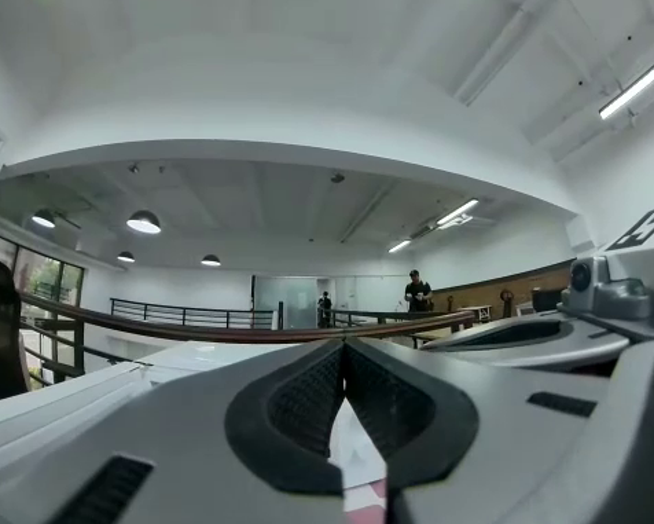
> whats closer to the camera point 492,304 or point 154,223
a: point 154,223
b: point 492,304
a
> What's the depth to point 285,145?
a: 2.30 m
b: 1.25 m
b
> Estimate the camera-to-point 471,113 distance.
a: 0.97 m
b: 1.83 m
b
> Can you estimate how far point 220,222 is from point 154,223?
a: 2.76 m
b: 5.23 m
a
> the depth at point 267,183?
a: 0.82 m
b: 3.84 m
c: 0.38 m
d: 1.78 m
b
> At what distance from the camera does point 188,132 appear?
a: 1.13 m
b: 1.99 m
a
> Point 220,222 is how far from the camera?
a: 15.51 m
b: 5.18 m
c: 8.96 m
b
